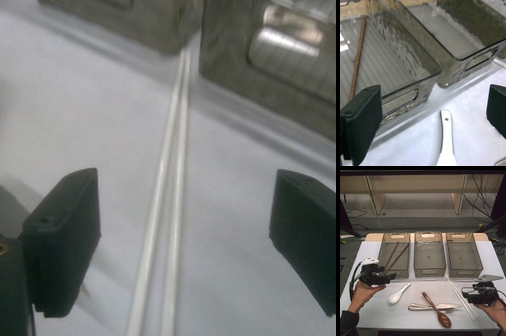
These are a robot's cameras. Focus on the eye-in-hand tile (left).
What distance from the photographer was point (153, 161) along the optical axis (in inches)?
7.87

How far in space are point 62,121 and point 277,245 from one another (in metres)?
0.173

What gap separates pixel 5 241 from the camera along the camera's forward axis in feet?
0.215

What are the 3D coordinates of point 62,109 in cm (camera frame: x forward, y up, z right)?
(22.0, 4.3, -7.8)

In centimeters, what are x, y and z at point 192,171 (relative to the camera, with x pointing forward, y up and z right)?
(19.6, -0.2, 1.5)

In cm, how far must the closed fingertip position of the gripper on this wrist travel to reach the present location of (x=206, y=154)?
9.1

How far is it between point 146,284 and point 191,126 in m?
0.106

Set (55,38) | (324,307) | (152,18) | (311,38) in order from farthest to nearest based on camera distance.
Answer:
1. (55,38)
2. (152,18)
3. (311,38)
4. (324,307)

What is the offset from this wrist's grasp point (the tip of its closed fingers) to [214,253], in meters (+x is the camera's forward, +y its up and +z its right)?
(0.061, -0.042, 0.021)

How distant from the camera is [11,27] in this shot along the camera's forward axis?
260 mm

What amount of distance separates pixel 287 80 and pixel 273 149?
4.4 centimetres

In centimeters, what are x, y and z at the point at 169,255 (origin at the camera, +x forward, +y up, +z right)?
(17.4, -5.0, 0.1)

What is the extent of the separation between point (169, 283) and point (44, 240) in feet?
0.385

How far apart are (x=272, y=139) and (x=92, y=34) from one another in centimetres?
16.8

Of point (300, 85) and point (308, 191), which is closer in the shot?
point (308, 191)

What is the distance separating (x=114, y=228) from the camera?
7.16 inches

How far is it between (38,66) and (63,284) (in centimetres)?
21.7

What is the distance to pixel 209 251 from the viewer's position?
0.572 ft

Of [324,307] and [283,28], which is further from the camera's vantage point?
[283,28]

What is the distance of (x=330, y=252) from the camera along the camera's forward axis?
7.4 cm

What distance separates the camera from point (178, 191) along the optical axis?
190 mm

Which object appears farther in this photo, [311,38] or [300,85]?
[300,85]

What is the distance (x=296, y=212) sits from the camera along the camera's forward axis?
88 mm

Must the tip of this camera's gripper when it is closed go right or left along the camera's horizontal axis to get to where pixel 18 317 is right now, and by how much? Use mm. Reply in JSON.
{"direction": "left", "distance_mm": 29}

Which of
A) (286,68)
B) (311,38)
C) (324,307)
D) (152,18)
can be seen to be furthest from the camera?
(152,18)

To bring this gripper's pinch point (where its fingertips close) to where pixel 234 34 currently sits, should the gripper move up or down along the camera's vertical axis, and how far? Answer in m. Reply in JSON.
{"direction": "up", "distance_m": 0.083}

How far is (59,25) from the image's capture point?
25.8 centimetres
